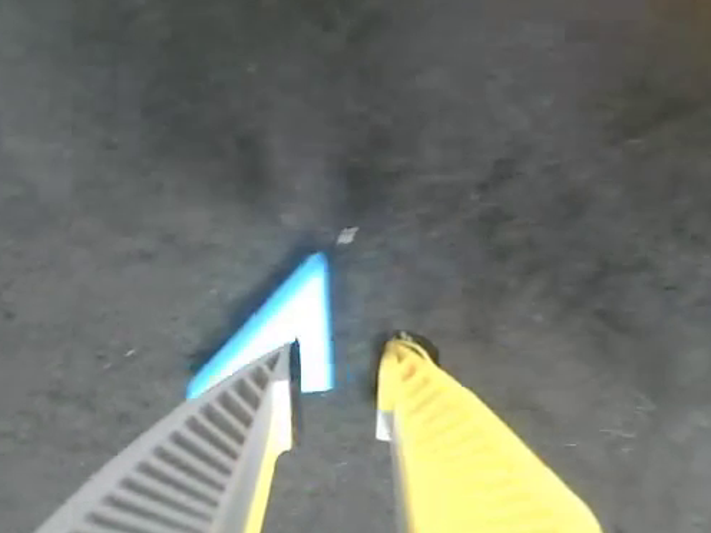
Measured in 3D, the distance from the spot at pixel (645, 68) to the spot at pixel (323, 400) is 10.7 centimetres.
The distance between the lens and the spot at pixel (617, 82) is 14.0 centimetres.
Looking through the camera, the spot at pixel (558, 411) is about 18.0 centimetres away.
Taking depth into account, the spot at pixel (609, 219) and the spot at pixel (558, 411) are 5.6 centimetres apart.
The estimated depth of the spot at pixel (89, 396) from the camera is 15.9 centimetres.
